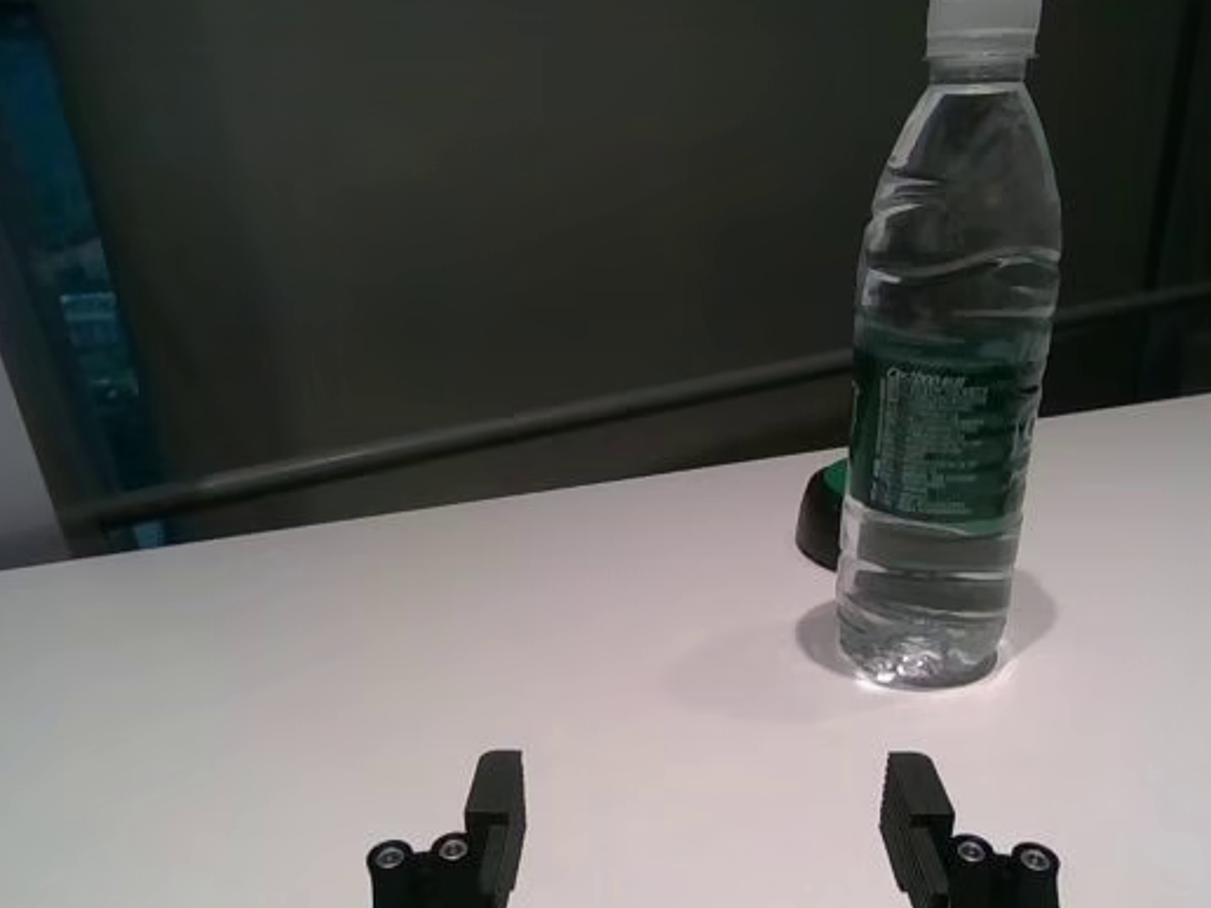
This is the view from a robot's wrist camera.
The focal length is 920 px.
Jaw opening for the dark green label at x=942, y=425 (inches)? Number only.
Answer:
2.2
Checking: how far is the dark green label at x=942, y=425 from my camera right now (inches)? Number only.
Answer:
11.5
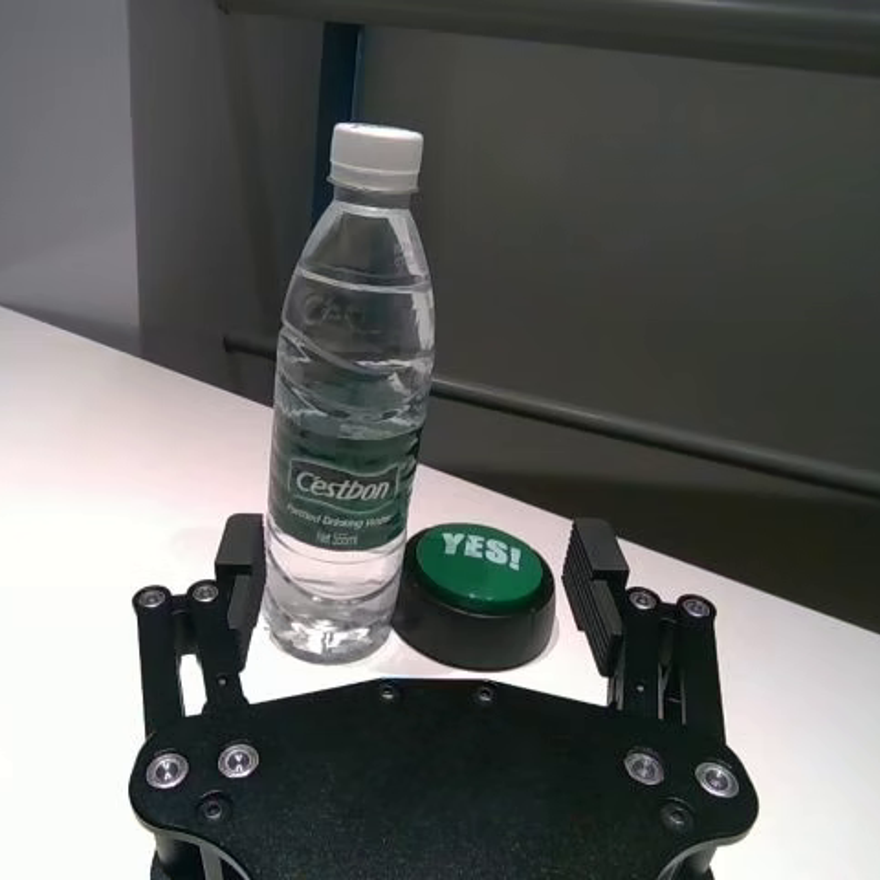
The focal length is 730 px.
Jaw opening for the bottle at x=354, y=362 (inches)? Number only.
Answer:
2.2
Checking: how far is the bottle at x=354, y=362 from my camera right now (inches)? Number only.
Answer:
10.0
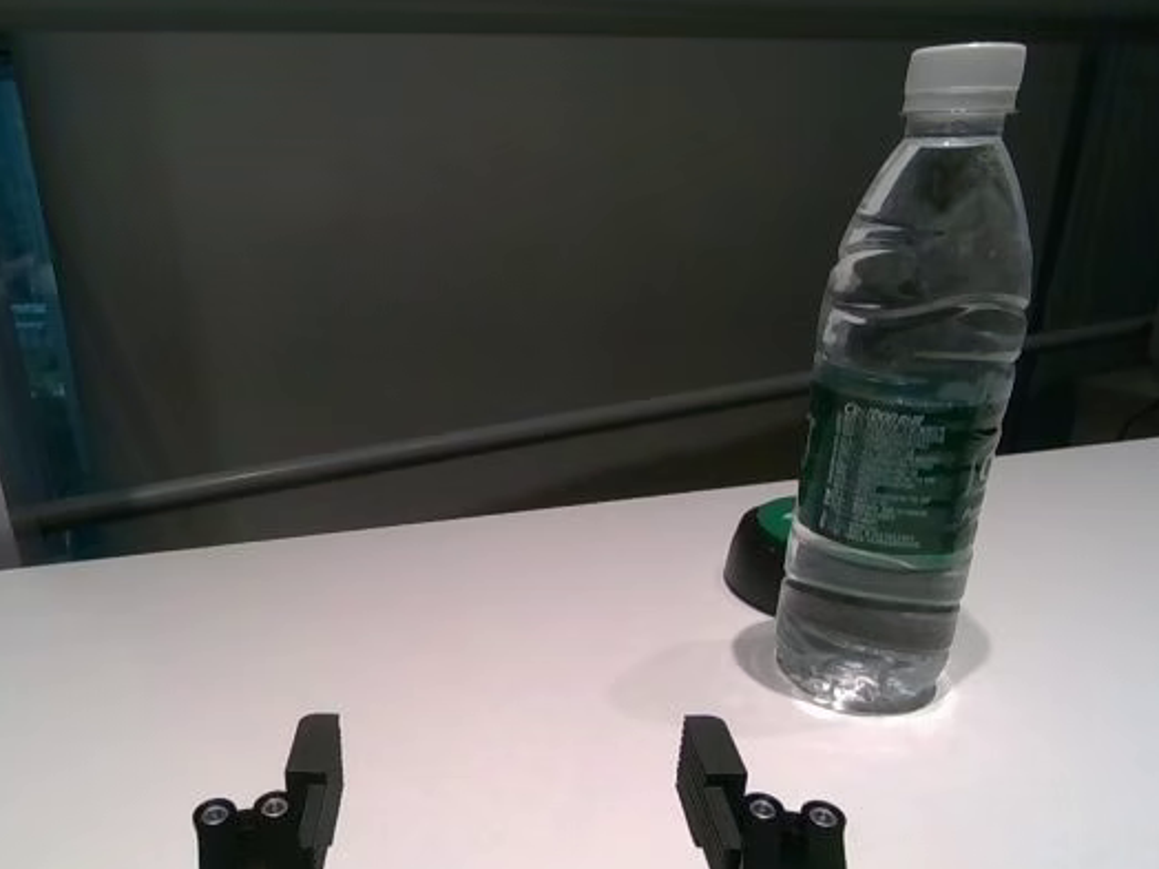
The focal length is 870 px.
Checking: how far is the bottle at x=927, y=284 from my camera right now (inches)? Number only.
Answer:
10.2
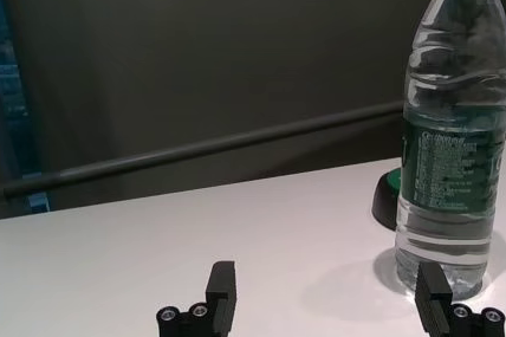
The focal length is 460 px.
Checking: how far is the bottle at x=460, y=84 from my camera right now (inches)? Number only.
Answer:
10.4
